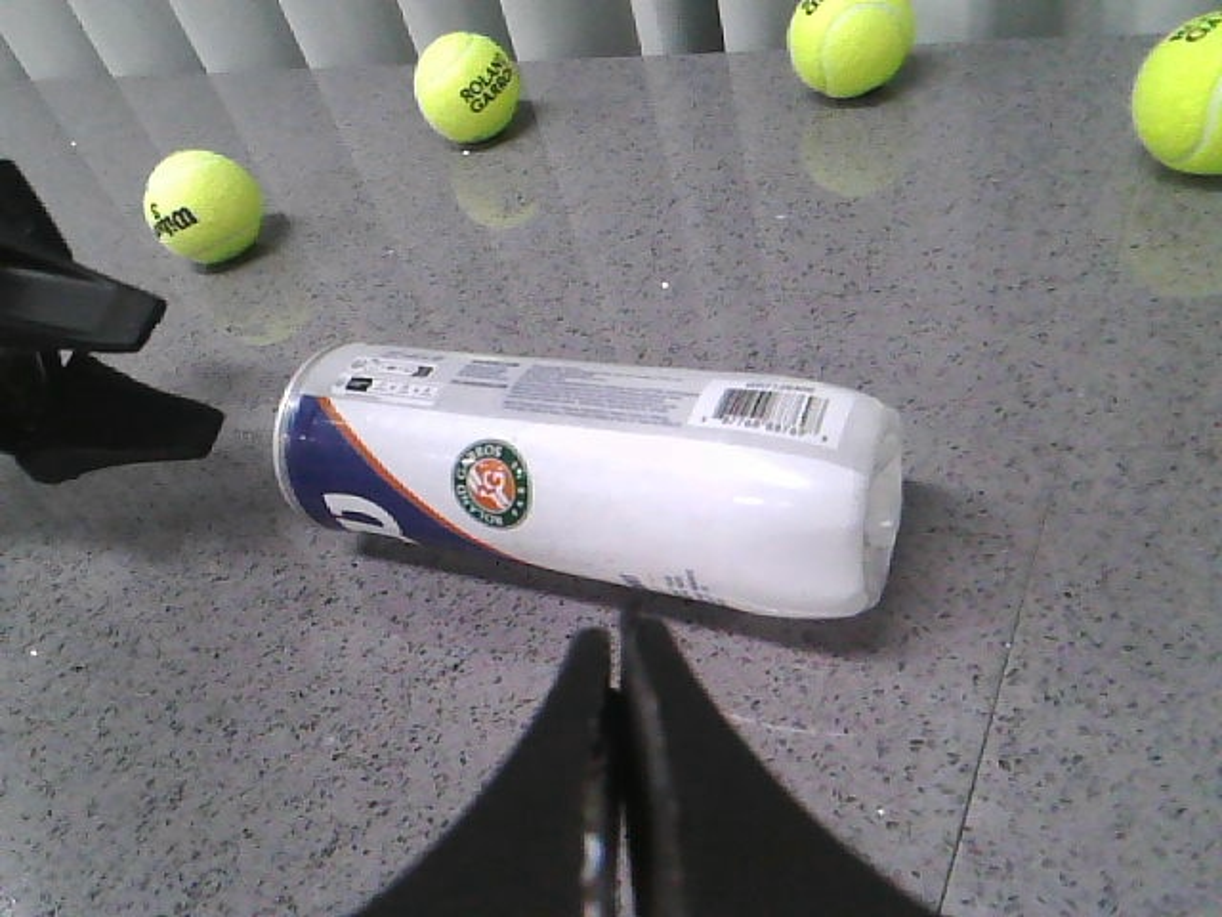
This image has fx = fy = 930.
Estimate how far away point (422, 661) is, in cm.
31.3
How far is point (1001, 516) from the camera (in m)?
0.29
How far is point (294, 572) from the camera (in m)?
0.36
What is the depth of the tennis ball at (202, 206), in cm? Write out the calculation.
Real size ≈ 6.3 cm
Edges: (186, 256), (220, 154)
Apparent size = √((220 - 186)² + (256 - 154)²) = 108 px
Depth = focal length · real size / apparent size = 930 · 6.3 / 108 = 54.2 cm
